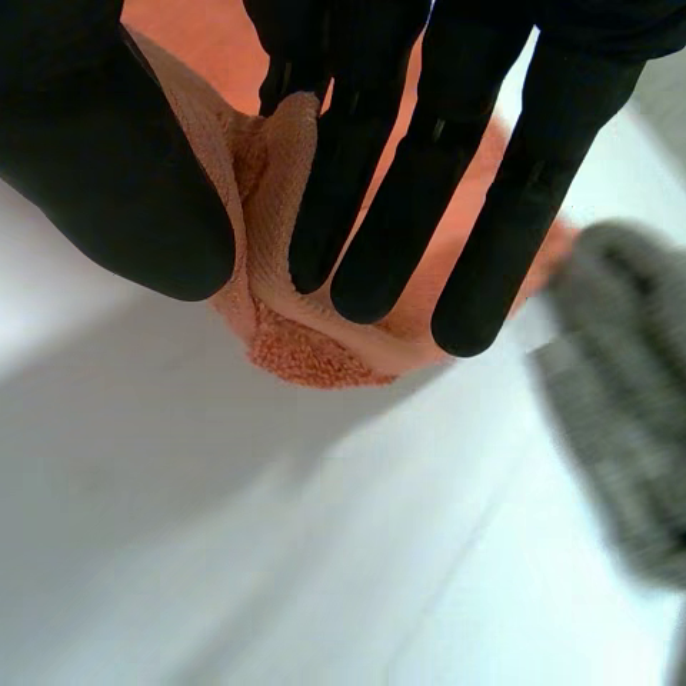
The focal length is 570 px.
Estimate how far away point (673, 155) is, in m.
0.586
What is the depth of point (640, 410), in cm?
28.9
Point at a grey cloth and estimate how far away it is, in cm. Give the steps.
Pixel: (648, 375)
Opposite edges: (645, 232), (645, 573)
Apparent size = 573 - 232 = 341 px
Real size: about 17.1 cm
Depth = focal length * real size / apparent size = 570 * 17.1 / 341 = 28.6 cm
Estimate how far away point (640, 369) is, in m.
0.288
